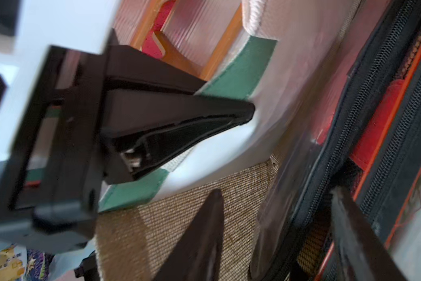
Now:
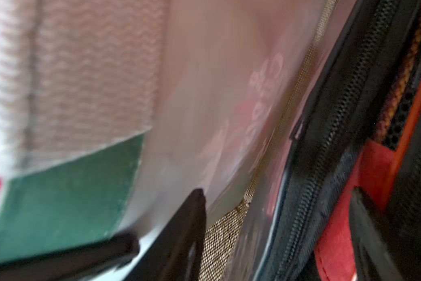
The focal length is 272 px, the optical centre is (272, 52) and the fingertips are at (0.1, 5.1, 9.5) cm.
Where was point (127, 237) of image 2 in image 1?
[251, 104]
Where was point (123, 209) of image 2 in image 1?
[256, 84]
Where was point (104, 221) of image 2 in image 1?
[249, 85]
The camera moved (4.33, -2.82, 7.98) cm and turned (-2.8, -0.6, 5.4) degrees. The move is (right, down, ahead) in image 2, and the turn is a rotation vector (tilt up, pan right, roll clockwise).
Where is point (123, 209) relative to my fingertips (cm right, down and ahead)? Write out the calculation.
Match in image 1: (256, 84)
Lens distortion: small
Corrected for the turn = (256, 84) rotated by (2.8, 0.6, -5.4) degrees = (261, 72)
Disparity in x = 261 - 123 = 138 px
Pixels from centre = 261 - 272 = -11 px
Depth = (focal length * move right - pixels from centre * move ahead) / disparity = (272 * 4.33 - (-11) * 7.98) / 138 = (1177.76 - (-87.78)) / 138 = 1265.54 / 138 = 9.2 cm
Right of the camera ≈ -5.0 cm
Down from the camera ≈ 5.0 cm
Offset = (right, down, depth) - fingertips = (-5.0, 5.0, 9.2) - (0.1, 5.1, 9.5) = (-5.1, -0.1, -0.3) cm
Would the fingertips close on that exact spot? no
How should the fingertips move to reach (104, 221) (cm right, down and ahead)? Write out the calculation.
Match in image 1: (249, 85)
Lens distortion: small
Corrected for the turn = (249, 85) rotated by (2.8, 0.6, -5.4) degrees = (255, 73)
Disparity in x = 255 - 104 = 151 px
Pixels from centre = 255 - 272 = -17 px
Depth = (focal length * move right - pixels from centre * move ahead) / disparity = (272 * 4.33 - (-17) * 7.98) / 151 = (1177.76 - (-135.66)) / 151 = 1313.42 / 151 = 8.7 cm
Right of the camera ≈ -5.4 cm
Down from the camera ≈ 5.1 cm
Offset = (right, down, depth) - fingertips = (-5.4, 5.1, 8.7) - (0.1, 5.1, 9.5) = (-5.5, 0.0, -0.8) cm
Would the fingertips close on that exact spot? no
